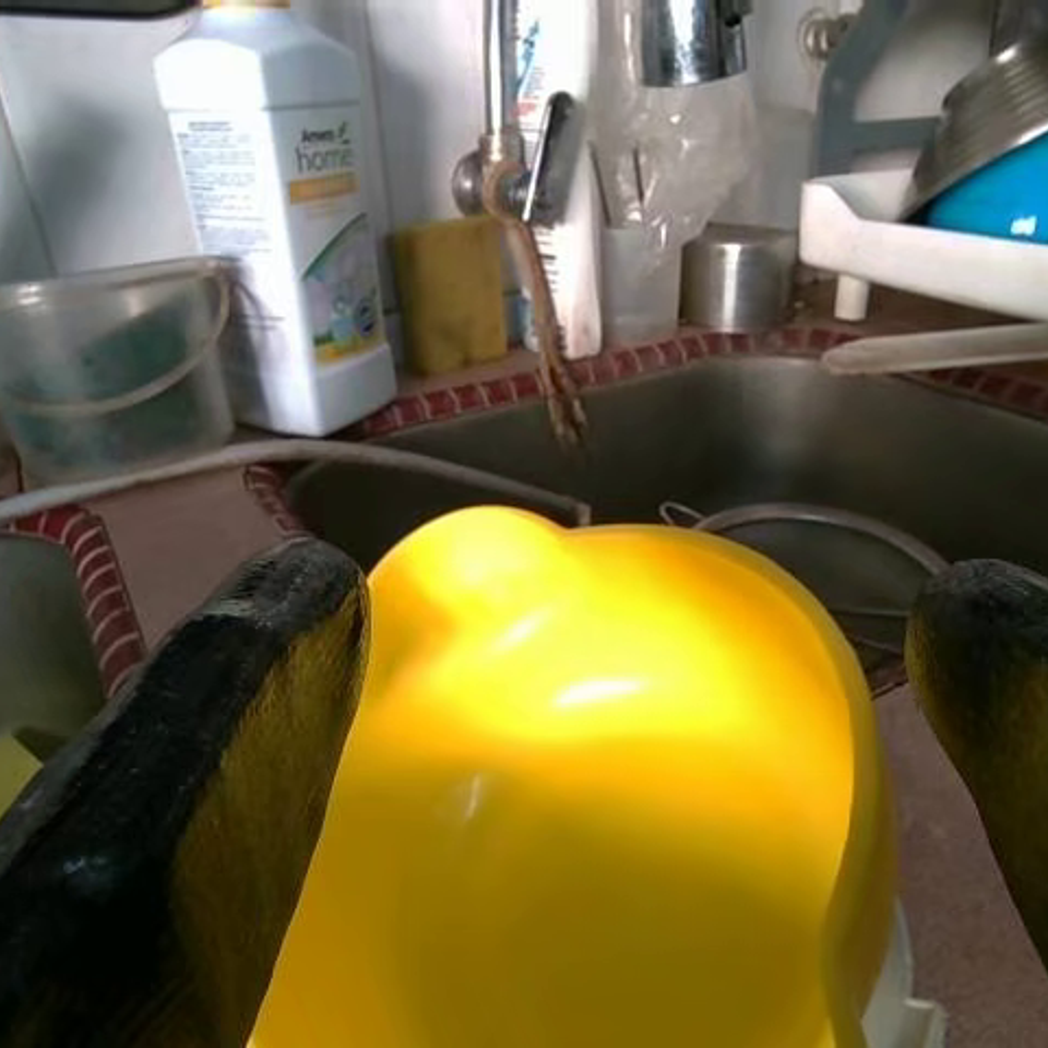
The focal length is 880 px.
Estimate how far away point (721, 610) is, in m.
0.171
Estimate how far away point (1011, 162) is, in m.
0.583
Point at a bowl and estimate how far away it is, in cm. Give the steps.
Pixel: (97, 365)
Edges: (83, 275), (115, 473)
Size in the image = √((115 − 83)² + (473 − 275)²) = 201 px
Real size ≈ 8.9 cm
Depth = focal length × real size ÷ size in the image = 880 × 8.9 ÷ 201 = 39.0 cm
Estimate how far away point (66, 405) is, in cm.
38.4
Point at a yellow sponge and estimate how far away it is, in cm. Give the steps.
Pixel: (446, 263)
Edges: (442, 224), (463, 364)
Size in the image = √((463 − 442)² + (364 − 224)²) = 142 px
Real size ≈ 8.7 cm
Depth = focal length × real size ÷ size in the image = 880 × 8.7 ÷ 142 = 53.9 cm
